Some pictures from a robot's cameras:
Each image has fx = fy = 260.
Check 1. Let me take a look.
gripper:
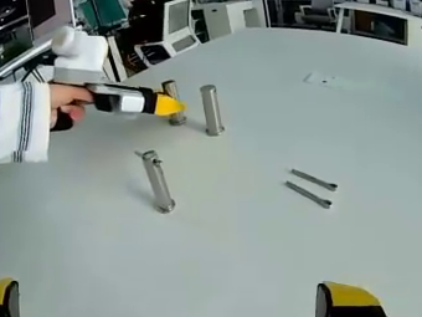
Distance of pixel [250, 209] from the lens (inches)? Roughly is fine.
9 inches.
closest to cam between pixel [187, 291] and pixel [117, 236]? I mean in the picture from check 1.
Pixel [187, 291].
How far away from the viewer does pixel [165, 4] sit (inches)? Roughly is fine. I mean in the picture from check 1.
72 inches.
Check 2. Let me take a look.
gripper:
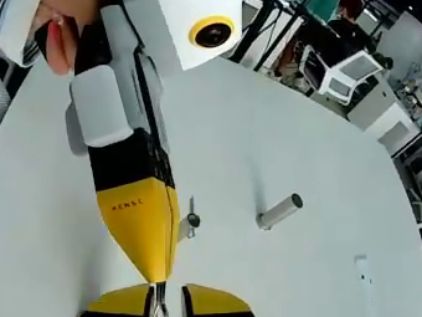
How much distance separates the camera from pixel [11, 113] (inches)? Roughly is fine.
9 inches.
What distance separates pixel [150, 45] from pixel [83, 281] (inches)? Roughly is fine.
8 inches.
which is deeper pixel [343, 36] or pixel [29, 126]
Pixel [343, 36].
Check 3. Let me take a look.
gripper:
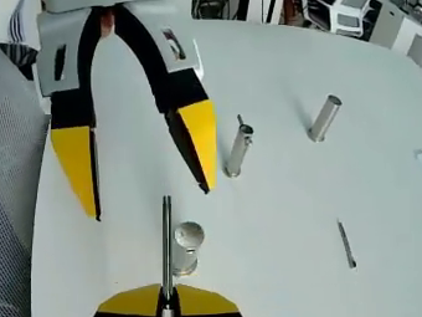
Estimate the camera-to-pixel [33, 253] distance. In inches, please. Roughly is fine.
7 inches.
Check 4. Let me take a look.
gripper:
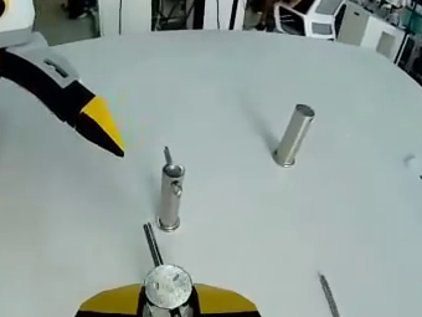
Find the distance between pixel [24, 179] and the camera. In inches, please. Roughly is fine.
8 inches.
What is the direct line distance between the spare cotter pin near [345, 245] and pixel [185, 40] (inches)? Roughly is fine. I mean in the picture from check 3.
10 inches.
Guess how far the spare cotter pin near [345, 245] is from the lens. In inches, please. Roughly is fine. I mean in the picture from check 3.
10 inches.
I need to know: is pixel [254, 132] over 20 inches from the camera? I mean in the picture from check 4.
Nope.
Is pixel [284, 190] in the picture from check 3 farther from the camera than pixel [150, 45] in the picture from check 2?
Yep.
